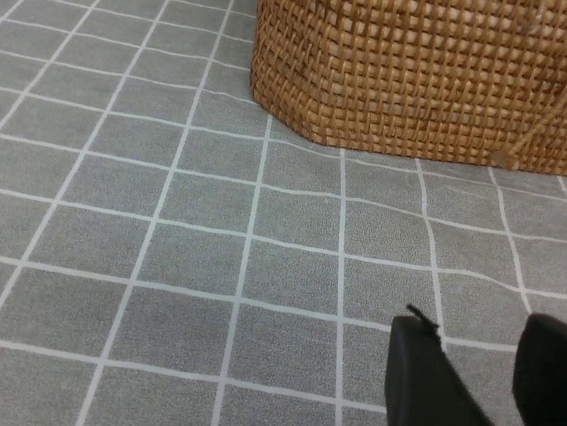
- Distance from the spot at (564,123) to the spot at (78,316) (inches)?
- Approximately 11.5 in.
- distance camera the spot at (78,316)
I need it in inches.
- The camera is 8.8 in from the spot at (78,316).
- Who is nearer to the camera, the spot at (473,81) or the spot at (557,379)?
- The spot at (557,379), by the look of it.
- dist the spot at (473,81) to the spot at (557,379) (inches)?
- Looks like 9.2 in.
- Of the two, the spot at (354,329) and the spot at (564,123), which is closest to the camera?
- I'd say the spot at (354,329).
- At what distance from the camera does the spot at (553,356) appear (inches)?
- Its depth is about 4.2 in.
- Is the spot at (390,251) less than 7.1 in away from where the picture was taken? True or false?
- False
